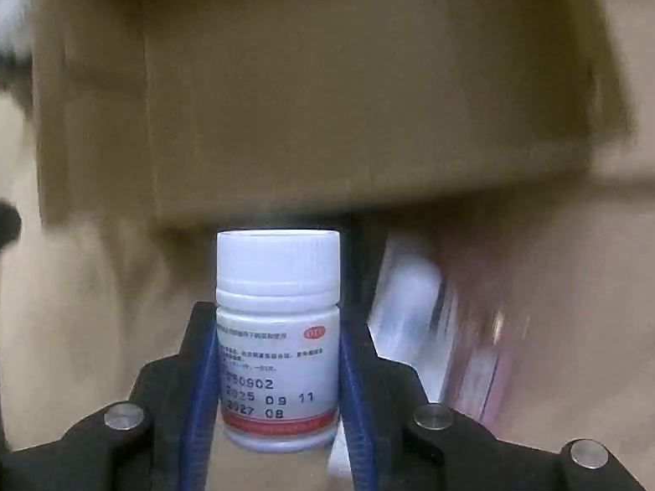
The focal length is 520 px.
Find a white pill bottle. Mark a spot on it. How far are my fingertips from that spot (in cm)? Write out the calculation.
Where the fingertips would meet: at (284, 332), depth ≈ 12.9 cm
White pill bottle: at (277, 338), depth ≈ 10.0 cm
Ahead = object depth - fingertip depth = 10.0 - 12.9 = -2.9 cm
Right of the fingertips ≈ -0.2 cm
Down from the fingertips ≈ -0.7 cm
Distance = sqrt(ahead^2 + right^2 + down^2) = sqrt((-2.9)^2 + (-0.2)^2 + (-0.7)^2) = 3.0 cm
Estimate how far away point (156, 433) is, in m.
0.076
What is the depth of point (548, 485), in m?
0.062
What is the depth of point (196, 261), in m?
0.310
